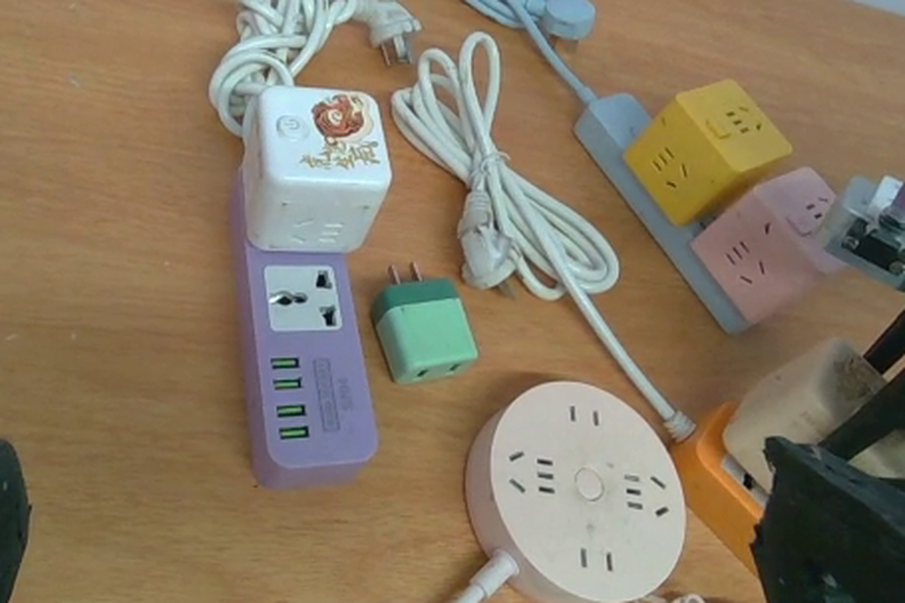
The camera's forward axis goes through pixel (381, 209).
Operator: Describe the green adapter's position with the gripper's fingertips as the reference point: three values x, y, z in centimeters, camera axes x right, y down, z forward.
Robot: [1.7, 1.8, 28.6]
